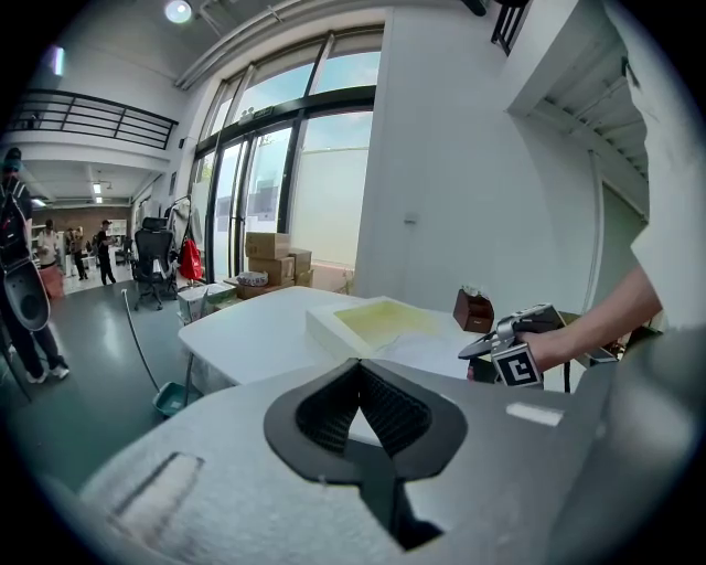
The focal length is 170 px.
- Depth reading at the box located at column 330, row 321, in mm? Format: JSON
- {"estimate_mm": 375}
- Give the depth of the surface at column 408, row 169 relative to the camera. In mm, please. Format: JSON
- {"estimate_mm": 1090}
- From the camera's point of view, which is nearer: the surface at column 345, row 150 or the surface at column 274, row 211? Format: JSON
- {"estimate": "surface at column 345, row 150"}
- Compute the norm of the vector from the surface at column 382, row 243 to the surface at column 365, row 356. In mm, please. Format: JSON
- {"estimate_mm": 1064}
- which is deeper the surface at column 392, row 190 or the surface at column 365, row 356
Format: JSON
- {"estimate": "surface at column 392, row 190"}
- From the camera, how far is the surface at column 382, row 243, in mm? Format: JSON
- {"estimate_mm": 1232}
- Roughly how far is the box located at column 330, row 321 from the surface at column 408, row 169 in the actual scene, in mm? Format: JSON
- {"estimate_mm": 1249}
